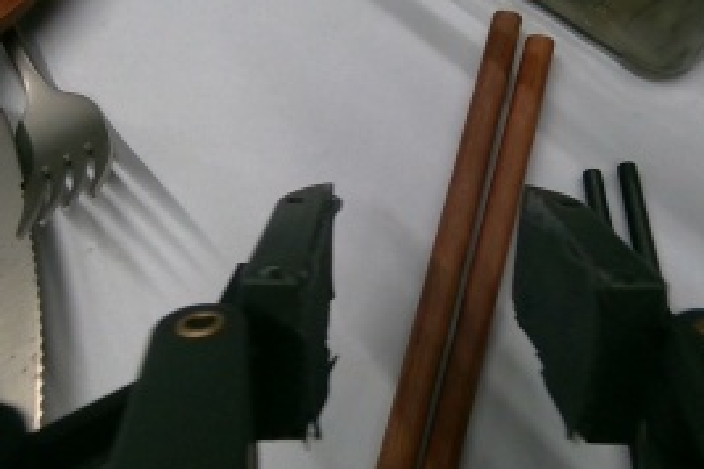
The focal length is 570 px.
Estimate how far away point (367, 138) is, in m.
0.144
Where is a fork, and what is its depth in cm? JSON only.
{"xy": [64, 133], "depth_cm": 14.7}
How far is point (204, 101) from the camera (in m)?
0.153
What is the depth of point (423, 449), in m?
0.111
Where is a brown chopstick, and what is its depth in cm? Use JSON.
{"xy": [399, 457], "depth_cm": 10.8}
